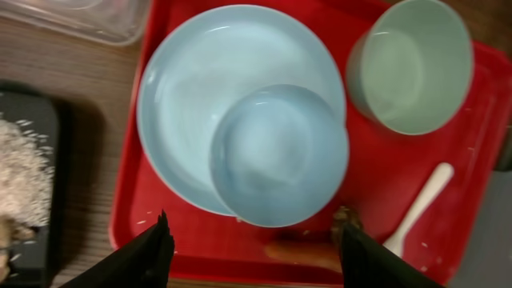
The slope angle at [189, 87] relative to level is 3 deg.
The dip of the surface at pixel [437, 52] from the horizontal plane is 83 deg.
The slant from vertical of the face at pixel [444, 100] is 14 deg.
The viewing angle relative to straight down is 16 deg.
